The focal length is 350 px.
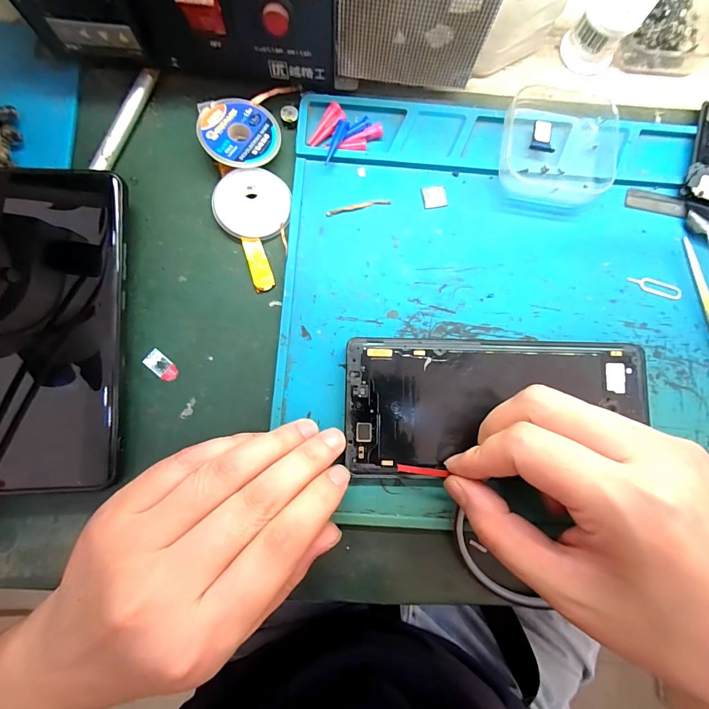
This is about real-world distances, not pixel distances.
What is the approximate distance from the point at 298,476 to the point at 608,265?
0.215m

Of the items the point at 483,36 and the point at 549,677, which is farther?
the point at 549,677

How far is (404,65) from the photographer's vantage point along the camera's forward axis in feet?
0.666

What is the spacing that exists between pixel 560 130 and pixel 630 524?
0.220 metres

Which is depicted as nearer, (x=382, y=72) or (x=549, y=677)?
(x=382, y=72)

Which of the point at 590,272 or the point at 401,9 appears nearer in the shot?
the point at 401,9

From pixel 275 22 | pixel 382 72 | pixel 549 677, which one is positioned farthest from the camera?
pixel 549 677

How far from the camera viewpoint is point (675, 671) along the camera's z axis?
0.376 ft

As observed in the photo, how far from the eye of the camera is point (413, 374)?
0.618ft

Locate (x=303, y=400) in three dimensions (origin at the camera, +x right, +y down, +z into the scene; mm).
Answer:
(-28, 26, 192)

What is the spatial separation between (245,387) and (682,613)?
0.642ft

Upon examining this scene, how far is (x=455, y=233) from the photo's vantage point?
8.19 inches

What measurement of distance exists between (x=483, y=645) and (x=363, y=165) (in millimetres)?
484

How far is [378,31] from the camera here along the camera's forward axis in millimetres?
186

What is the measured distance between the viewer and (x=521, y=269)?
0.678 feet

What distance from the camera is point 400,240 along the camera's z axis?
0.206 m

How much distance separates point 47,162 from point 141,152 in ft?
0.169

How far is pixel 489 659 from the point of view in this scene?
0.372 metres

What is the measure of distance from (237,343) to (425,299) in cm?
11.1

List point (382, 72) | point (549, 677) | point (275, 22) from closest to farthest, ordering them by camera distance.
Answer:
point (275, 22) < point (382, 72) < point (549, 677)

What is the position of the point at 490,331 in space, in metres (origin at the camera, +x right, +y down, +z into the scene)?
(0.079, -0.013, 0.201)

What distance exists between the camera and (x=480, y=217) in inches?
8.21

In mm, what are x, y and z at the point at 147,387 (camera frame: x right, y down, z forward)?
(-114, 18, 191)
